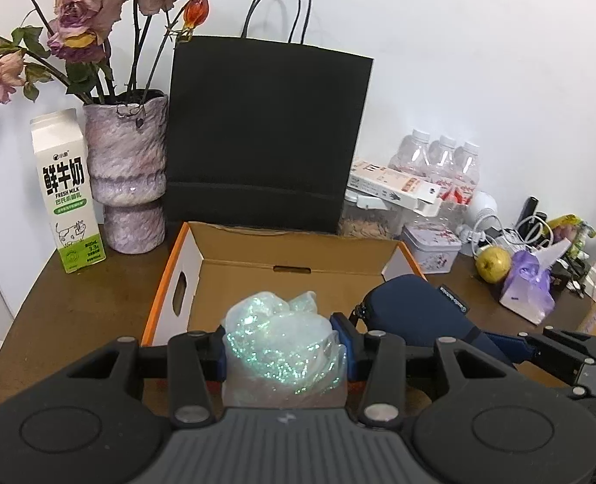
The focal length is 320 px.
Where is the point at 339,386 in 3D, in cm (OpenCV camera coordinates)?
(1.6, 5.4, 11.2)

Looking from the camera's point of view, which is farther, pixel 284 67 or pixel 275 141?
pixel 275 141

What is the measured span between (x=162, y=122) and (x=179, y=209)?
12.7 centimetres

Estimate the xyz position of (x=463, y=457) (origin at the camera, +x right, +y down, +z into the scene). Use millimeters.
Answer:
(30, 39, 43)

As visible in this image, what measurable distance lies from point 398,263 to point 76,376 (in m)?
0.461

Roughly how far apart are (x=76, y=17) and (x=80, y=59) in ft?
0.181

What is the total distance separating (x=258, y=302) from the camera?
12.9 centimetres

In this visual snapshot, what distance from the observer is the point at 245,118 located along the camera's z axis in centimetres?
38.3

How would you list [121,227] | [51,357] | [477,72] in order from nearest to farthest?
[51,357], [121,227], [477,72]

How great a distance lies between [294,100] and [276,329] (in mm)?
332

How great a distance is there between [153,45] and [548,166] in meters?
0.884

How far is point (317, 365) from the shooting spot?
11.1cm

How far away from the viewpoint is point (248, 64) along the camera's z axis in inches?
13.68

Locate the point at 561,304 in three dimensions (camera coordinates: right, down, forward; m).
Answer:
(0.577, 0.136, 0.520)

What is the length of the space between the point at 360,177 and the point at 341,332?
38.1cm

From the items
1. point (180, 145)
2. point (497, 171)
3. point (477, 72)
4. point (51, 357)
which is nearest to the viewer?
point (51, 357)

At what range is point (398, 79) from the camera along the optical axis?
480mm

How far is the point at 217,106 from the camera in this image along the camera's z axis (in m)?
0.371

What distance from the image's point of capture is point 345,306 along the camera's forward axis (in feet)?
1.475

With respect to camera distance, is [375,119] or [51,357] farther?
[375,119]

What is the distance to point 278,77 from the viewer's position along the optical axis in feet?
1.179

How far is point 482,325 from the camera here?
44.5 cm

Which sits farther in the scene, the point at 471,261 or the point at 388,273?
the point at 471,261
